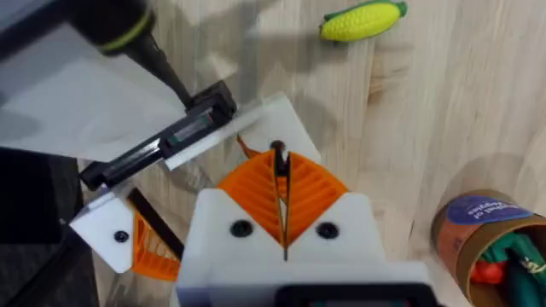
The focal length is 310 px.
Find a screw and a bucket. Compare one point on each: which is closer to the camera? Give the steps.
Screw: pixel (241, 227), depth ≈ 13.7 cm
Bucket: pixel (480, 216), depth ≈ 37.7 cm
Comparison: 13.7 < 37.7
Closer: screw
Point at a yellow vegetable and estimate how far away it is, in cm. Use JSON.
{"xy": [361, 21], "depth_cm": 32.7}
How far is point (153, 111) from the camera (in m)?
0.17
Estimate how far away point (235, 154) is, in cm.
39.7
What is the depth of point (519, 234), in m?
0.38
